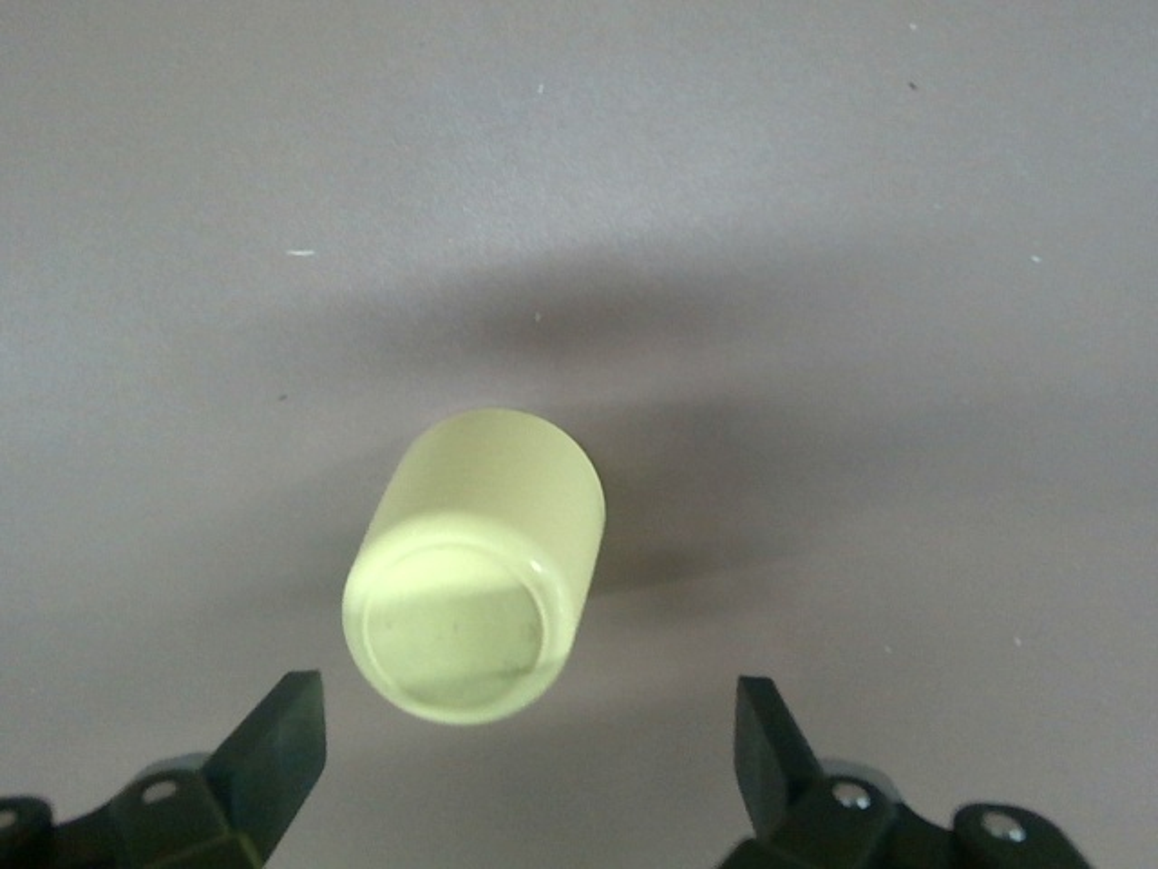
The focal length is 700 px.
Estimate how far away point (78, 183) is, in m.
0.221
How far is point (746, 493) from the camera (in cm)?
24.6
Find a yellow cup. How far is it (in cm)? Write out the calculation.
Position in the image: (467, 583)
Edge pixels: (373, 522), (581, 611)
Size in the image = √((581 - 373)² + (611 - 522)²) = 226 px
Actual size ≈ 5.7 cm
Depth = focal length · actual size / size in the image = 700 · 5.7 / 226 = 17.7 cm
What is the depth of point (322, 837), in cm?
27.9
